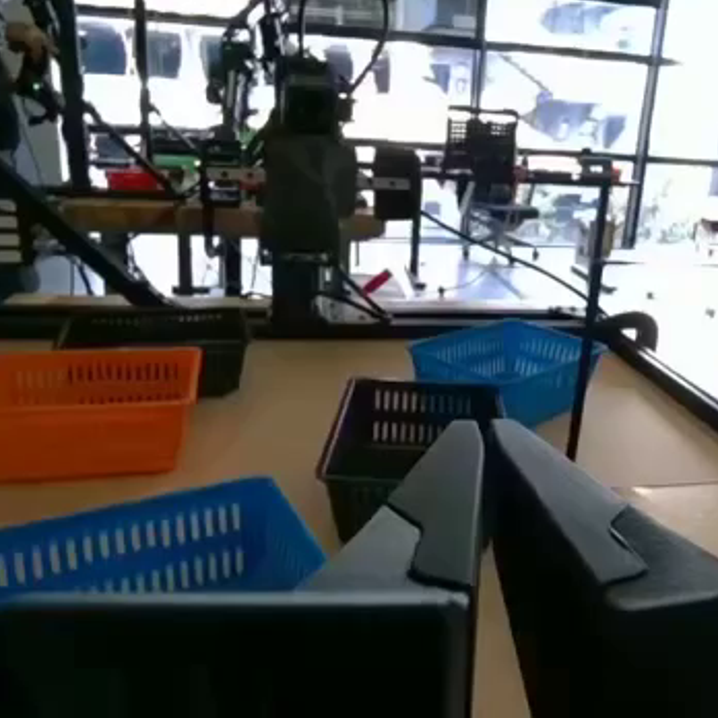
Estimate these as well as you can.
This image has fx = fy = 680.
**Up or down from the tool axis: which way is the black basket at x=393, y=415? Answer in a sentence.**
In the gripper's frame, pointing straight at the black basket at x=393, y=415 requires the gripper to move down.

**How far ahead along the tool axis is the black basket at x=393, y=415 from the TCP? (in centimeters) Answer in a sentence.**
The along-axis distance from the fingertips to the black basket at x=393, y=415 works out to 36.6 centimeters.

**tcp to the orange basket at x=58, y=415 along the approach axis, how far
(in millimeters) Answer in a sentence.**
Depth-wise, along the approach, the orange basket at x=58, y=415 lies in front of the fingers by 293 millimeters.

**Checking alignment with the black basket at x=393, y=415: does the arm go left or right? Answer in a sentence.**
Relative to the gripper, the black basket at x=393, y=415 is on the left.

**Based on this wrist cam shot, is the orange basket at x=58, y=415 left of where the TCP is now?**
Yes

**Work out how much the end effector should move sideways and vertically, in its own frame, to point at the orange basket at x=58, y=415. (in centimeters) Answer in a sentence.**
To center the orange basket at x=58, y=415 on the tool axis, the gripper moves 25.5 centimeters to the left and 13.8 centimeters down.

